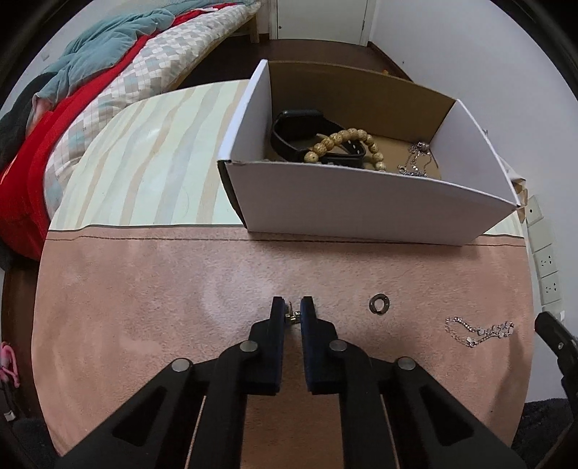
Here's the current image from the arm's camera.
sensor-to-point (233, 58) distance ... 45.7 in
depth diff point (148, 104) - point (301, 176) ... 5.2 in
nearer to lens (point (138, 384) / point (305, 76)) ... point (138, 384)
range to point (247, 107) ... 4.0 in
measured depth of point (110, 246) ... 5.6 in
